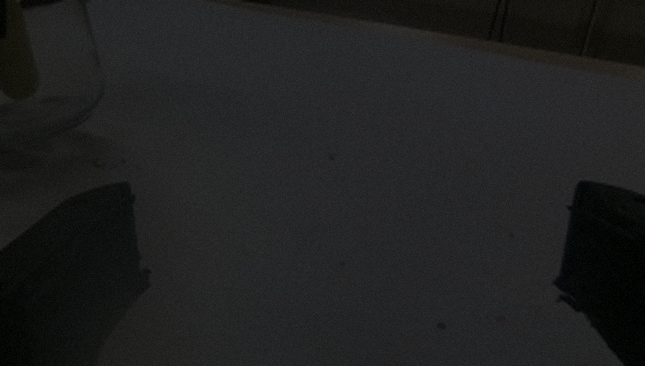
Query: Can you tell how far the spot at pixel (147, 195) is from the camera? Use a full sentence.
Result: Relative to the camera, the spot at pixel (147, 195) sits at a depth of 0.244 m.
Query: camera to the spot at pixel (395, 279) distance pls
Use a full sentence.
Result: The spot at pixel (395, 279) has a depth from the camera of 0.197 m.
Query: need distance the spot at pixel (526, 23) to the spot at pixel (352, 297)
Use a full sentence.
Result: Measured in 3D, the distance from the spot at pixel (526, 23) to the spot at pixel (352, 297) is 1.424 m.
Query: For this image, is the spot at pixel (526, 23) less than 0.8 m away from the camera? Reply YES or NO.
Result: NO
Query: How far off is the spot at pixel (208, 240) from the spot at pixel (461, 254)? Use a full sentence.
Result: Going straight from the spot at pixel (461, 254) to the spot at pixel (208, 240) covers 0.109 m.
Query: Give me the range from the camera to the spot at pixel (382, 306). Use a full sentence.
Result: The spot at pixel (382, 306) lies at roughly 0.185 m from the camera.
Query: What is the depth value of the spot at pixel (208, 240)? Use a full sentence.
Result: The camera depth at the spot at pixel (208, 240) is 0.216 m.
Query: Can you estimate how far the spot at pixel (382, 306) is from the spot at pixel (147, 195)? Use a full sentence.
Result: The spot at pixel (147, 195) and the spot at pixel (382, 306) are 0.131 m apart.
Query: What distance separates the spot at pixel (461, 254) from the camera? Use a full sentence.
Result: The spot at pixel (461, 254) appears at a camera distance of 0.209 m.
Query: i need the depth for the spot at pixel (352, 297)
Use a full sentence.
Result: The camera sees the spot at pixel (352, 297) at a depth of 0.188 m.
